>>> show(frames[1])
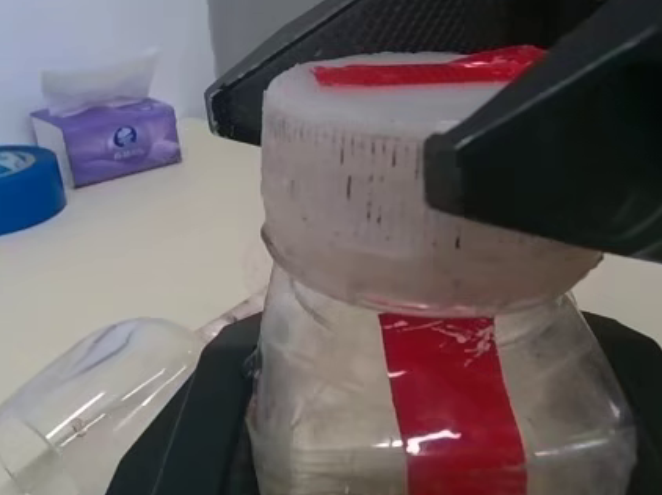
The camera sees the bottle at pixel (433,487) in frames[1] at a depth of 57 millimetres.
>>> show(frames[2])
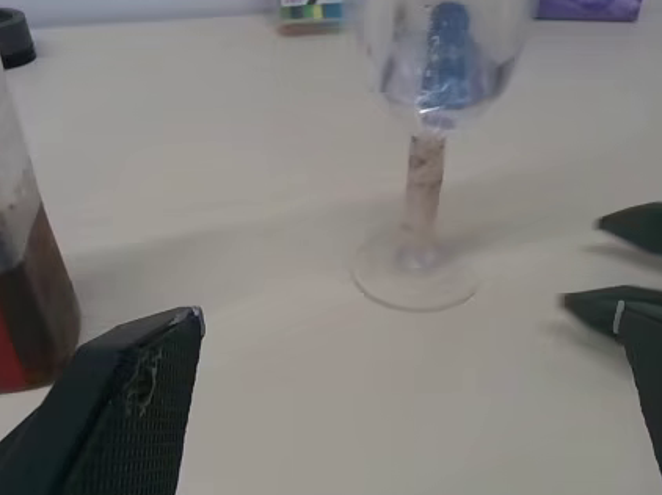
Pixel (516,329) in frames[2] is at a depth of 276 millimetres.
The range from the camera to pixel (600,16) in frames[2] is 683 millimetres.
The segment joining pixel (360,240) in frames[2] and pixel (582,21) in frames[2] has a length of 505 millimetres.
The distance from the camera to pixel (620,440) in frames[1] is 59 millimetres.
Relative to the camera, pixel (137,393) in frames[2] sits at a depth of 75 millimetres.
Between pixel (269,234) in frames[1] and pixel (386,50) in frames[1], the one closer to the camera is pixel (269,234) in frames[1].
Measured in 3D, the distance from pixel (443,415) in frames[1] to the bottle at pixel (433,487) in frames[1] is 7 millimetres.
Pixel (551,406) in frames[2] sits 238 millimetres from the camera.
